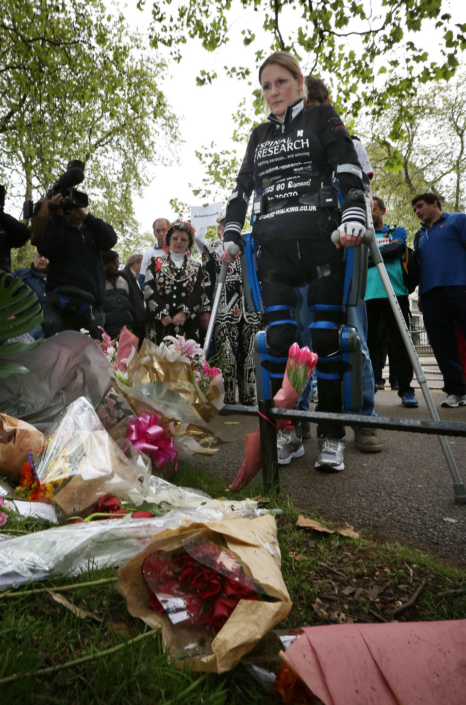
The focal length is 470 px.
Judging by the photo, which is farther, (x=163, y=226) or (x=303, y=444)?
(x=163, y=226)

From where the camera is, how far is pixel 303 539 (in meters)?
1.67

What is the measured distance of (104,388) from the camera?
6.84 feet

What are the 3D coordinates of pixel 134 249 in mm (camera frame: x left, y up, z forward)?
(6718, 7000, 31984)

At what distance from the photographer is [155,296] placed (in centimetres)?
479

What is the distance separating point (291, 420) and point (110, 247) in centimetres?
267

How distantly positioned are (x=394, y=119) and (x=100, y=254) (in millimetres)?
4303

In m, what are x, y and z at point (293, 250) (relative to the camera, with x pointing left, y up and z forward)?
(-0.36, 0.59, 2.74)

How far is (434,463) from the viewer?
8.98 ft

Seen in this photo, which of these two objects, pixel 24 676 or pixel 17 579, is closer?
pixel 24 676

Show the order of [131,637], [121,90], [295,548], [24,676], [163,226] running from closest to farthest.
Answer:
[24,676] → [131,637] → [295,548] → [163,226] → [121,90]

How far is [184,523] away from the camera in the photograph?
1145 millimetres

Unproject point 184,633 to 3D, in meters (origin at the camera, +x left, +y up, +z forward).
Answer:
(0.11, -0.62, 1.03)

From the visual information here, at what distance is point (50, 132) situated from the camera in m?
11.2

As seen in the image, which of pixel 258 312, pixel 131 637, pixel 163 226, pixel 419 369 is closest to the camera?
pixel 131 637

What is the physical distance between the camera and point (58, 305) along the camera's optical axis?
3729 mm

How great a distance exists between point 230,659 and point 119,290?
16.6 ft

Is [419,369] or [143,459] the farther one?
[419,369]

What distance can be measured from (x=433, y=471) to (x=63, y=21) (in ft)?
36.6

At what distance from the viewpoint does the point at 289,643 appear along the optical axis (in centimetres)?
95

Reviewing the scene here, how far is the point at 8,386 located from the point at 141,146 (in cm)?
1731

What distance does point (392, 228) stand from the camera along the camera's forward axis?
589cm

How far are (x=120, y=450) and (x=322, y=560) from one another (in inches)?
33.3
